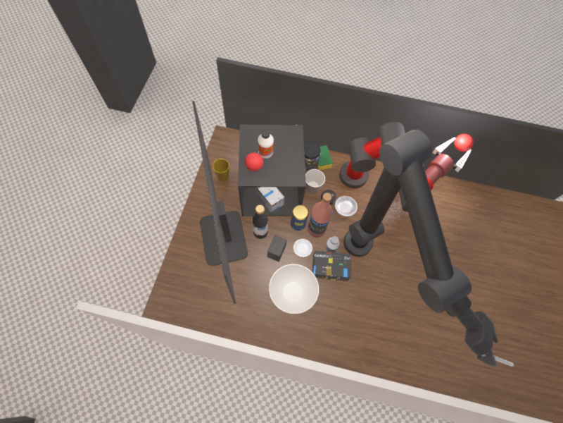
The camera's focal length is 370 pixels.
The camera's distance to the block at (x=276, y=248) comes out to 1.47 m.
The camera's distance to the spot at pixel (x=313, y=272) comes out to 1.45 m.
The camera's distance to the spot at pixel (x=264, y=233) comes out to 1.52 m.
The camera's distance to the spot at pixel (x=360, y=256) comes out to 1.53 m.
